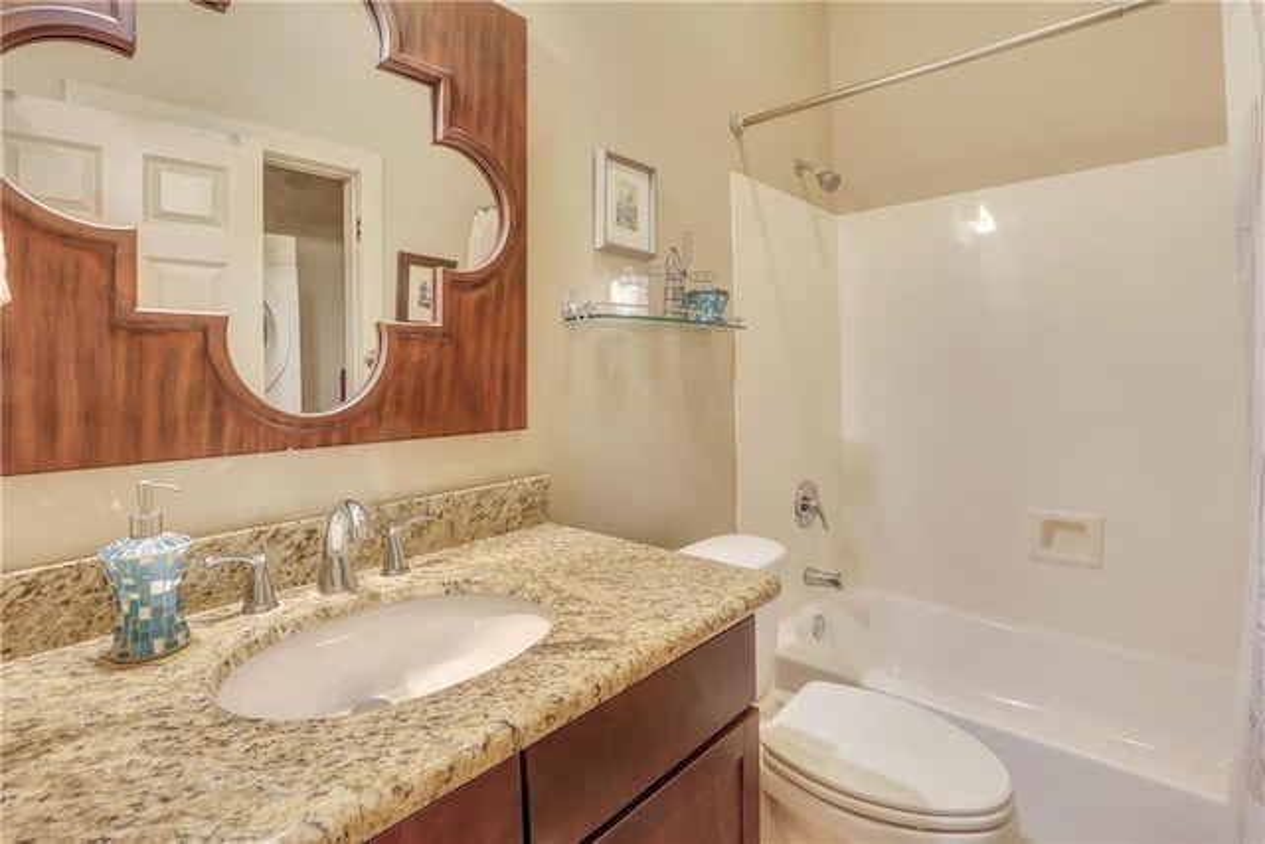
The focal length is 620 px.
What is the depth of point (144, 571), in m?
0.657
